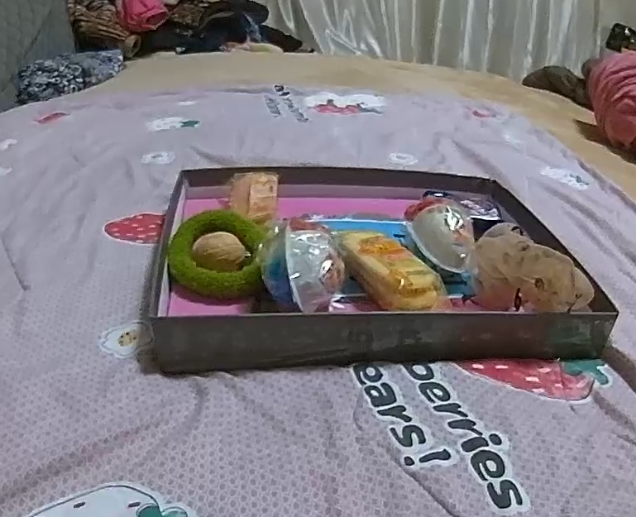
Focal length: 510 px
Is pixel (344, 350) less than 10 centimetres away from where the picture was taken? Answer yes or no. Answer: no
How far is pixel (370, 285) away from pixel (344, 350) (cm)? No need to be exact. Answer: 6
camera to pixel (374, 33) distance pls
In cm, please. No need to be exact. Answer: 245
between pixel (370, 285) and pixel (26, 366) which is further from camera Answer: pixel (370, 285)
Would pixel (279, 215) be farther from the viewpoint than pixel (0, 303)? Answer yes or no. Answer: yes
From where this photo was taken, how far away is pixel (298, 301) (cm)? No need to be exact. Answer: 29
